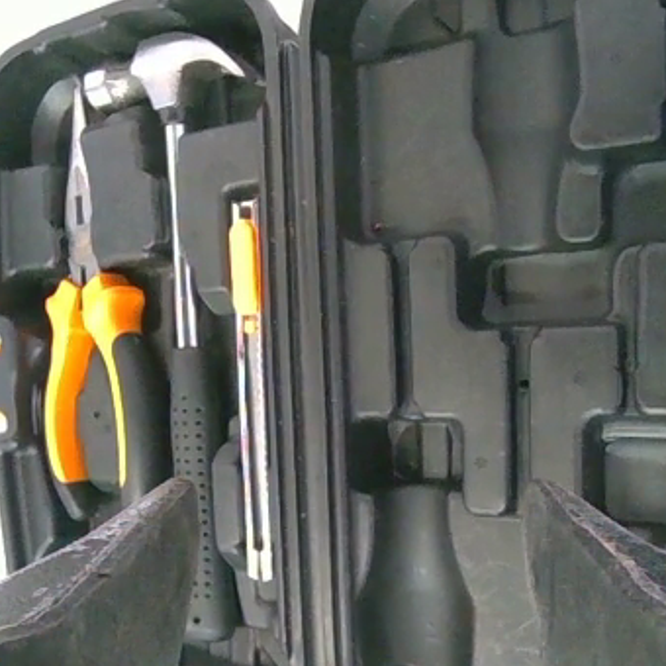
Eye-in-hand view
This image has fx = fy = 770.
Operator: Comparing the gripper with the thin orange-handled screwdriver @ x=245, y=310, is the gripper the one farther to the right?
Robot: Yes.
Operator: Do the gripper's fingertips sit more than 10 inches away from the hammer @ x=181, y=359, measured in a straight line?
Robot: No.
